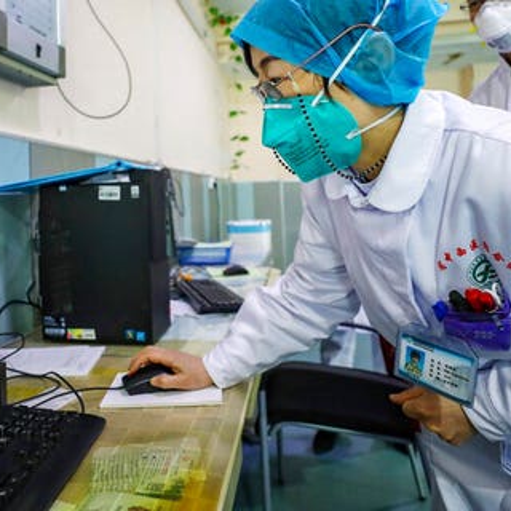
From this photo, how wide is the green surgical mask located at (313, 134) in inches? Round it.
5 in
